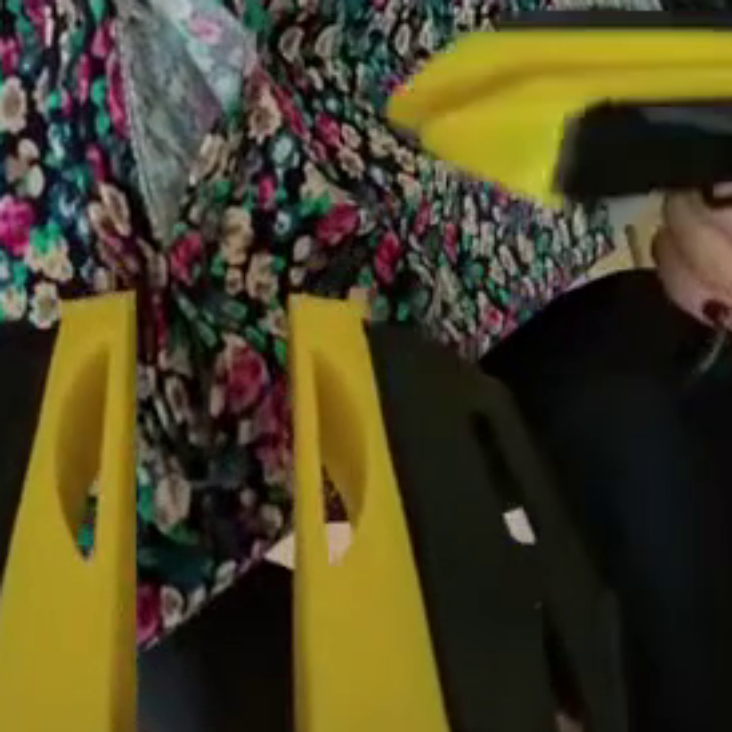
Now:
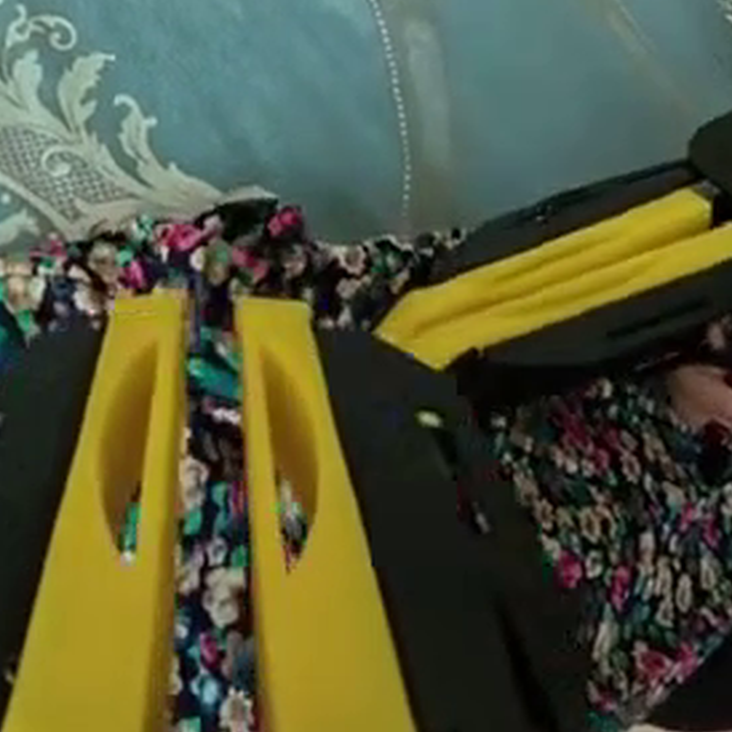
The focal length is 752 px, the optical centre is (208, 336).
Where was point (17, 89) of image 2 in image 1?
out of view
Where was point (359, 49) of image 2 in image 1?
out of view
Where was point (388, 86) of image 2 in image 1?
out of view
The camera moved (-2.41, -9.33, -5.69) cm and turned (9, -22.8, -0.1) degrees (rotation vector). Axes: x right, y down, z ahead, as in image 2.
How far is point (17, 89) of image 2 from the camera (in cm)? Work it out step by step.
In image 1: out of view, so can't triangulate
Estimated depth ~ 32.8 cm
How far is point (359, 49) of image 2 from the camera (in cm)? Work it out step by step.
In image 1: out of view, so can't triangulate
Estimated depth ~ 39.3 cm
